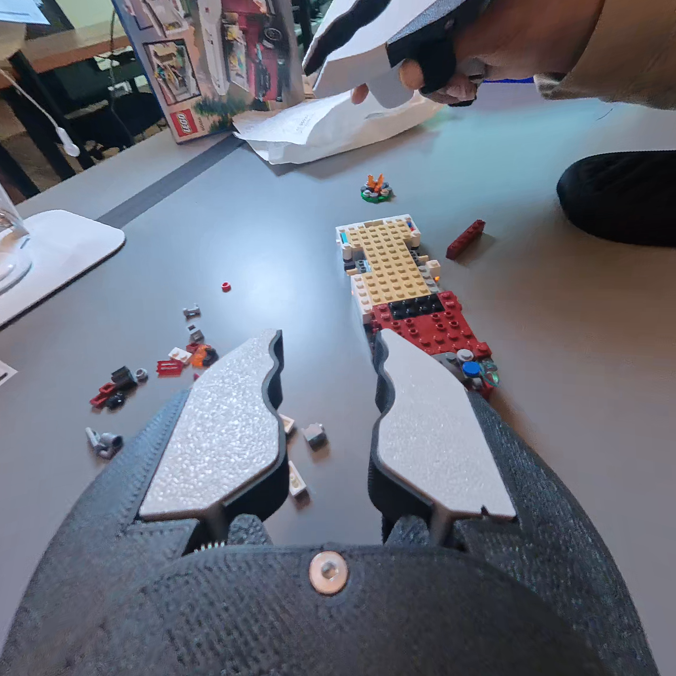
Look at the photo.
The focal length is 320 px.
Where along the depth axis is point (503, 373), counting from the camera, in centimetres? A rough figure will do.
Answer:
About 19 centimetres
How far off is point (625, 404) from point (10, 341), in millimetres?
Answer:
About 426 millimetres
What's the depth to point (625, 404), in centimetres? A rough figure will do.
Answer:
About 18 centimetres
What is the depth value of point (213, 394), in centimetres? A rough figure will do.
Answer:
About 9 centimetres
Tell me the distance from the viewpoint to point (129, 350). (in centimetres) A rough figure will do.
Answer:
About 23 centimetres
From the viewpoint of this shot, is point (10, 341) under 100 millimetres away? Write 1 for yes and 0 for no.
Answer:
0
